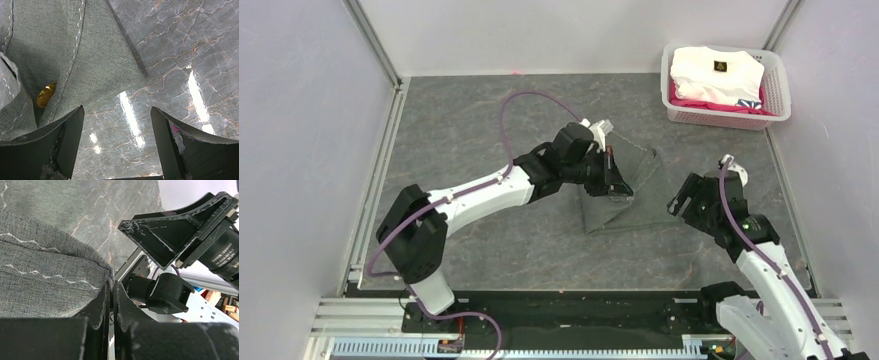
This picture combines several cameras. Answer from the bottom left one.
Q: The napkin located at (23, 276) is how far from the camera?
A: Estimated at 16.2 cm.
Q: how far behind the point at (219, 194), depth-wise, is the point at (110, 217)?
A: It's 20.6 cm deeper.
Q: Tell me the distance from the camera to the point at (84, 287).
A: It's 16.4 cm away.
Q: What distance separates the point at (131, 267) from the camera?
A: Roughly 47.5 cm.
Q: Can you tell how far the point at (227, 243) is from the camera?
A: Roughly 21.6 cm.
